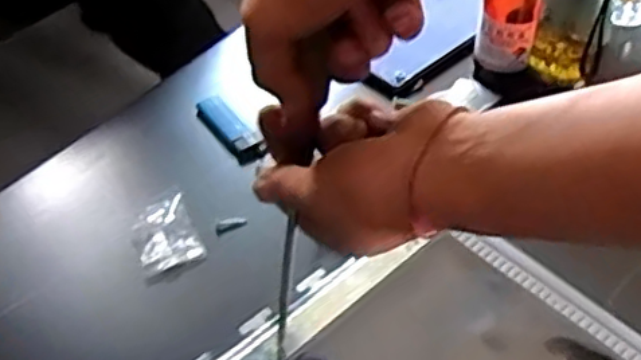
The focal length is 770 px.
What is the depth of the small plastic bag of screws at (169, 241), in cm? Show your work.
Edges: (150, 203), (179, 270)
Actual size ≈ 5.3 cm
Size in pixels = sqrt((179 - 150)^2 + (270 - 203)^2) = 73 px
Distance from the camera = focal length * actual size / size in pixels = 770 * 5.3 / 73 = 55.9 cm
